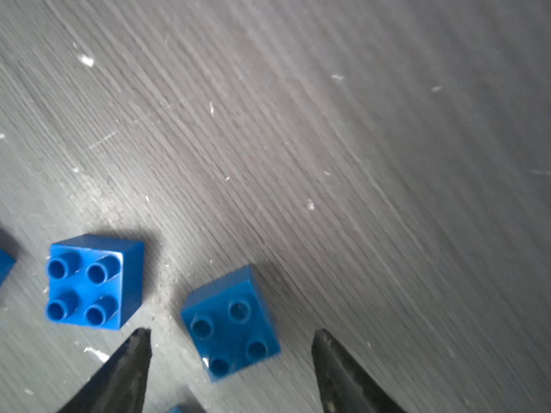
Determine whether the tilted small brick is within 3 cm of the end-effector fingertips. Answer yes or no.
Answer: yes
